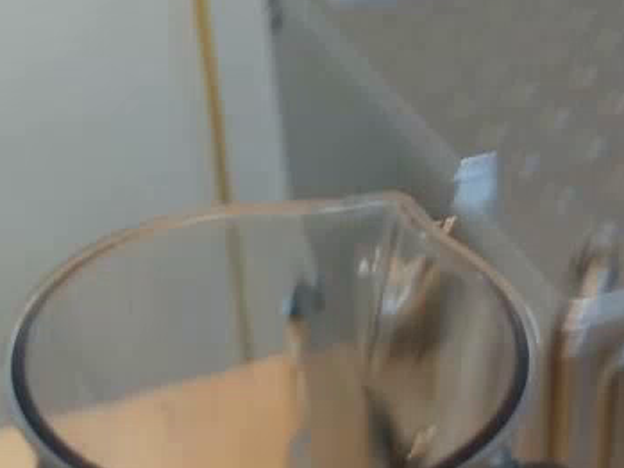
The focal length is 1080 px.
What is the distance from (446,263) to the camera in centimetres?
12.1

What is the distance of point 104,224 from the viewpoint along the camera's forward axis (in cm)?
114.9

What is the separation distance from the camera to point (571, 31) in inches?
13.28

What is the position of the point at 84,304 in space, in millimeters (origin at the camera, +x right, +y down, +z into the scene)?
(-25, 8, 119)

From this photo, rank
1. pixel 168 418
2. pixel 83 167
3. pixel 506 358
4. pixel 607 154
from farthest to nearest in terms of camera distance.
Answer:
1. pixel 83 167
2. pixel 607 154
3. pixel 168 418
4. pixel 506 358

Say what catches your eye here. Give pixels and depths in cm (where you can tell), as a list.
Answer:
- machine (583, 90): 30.3 cm
- clear measuring glass (270, 447)

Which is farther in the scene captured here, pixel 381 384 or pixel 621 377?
pixel 621 377

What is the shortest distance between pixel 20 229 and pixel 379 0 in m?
0.813

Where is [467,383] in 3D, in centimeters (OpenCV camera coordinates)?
(1.7, 1.7, 12.1)

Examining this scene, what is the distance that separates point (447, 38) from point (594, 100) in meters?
0.063

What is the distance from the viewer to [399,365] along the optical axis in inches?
5.04

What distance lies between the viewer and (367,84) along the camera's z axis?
1.074ft

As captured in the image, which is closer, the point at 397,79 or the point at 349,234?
the point at 349,234

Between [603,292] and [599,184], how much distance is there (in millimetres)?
40

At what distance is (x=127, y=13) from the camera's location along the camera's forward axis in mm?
1065

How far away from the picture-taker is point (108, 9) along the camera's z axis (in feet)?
3.466

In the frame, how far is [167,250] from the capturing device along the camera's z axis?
0.126 m

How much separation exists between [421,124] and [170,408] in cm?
17.3
